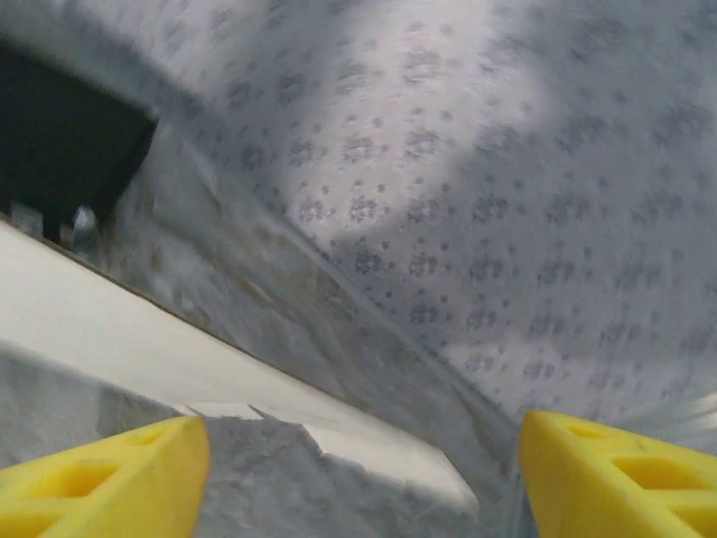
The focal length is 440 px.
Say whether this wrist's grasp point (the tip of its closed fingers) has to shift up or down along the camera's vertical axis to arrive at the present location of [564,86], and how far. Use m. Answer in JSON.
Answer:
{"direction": "up", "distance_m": 0.220}

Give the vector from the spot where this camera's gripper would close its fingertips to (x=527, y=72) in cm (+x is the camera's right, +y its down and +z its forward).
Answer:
(17.0, -23.8, 35.2)

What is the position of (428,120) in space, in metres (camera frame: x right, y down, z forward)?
(0.080, -0.175, 0.513)

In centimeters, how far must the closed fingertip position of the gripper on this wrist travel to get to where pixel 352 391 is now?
48.5

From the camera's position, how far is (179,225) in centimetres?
55.5

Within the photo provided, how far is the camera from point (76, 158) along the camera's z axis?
451mm

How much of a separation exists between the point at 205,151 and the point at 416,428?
50.2 cm

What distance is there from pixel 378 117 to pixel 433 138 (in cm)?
7.3

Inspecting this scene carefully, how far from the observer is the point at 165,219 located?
0.548m

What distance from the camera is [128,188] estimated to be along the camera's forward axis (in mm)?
542

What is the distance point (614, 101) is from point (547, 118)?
0.205 feet

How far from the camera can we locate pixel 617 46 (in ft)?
1.328

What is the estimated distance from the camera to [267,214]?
0.651 metres

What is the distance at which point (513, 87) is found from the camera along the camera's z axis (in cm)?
45.9

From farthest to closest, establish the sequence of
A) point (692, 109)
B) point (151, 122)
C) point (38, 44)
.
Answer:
point (38, 44)
point (151, 122)
point (692, 109)

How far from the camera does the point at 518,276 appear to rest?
0.572 meters

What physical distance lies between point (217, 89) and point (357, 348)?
0.411 meters

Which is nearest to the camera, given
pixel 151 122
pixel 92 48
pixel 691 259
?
pixel 691 259

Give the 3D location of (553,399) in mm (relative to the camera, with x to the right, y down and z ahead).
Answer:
(292, 196, 654)

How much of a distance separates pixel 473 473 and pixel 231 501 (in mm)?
337

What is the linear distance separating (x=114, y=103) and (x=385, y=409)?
1.660 feet

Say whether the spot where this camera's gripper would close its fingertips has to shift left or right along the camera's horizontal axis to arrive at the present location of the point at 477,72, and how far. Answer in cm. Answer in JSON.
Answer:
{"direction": "right", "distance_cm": 12.5}

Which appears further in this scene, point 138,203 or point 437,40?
point 138,203

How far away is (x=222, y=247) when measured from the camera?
0.573 metres

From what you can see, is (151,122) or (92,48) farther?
(92,48)

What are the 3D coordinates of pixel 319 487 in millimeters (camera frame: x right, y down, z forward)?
(-44, 236, 473)

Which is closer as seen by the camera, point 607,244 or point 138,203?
point 607,244
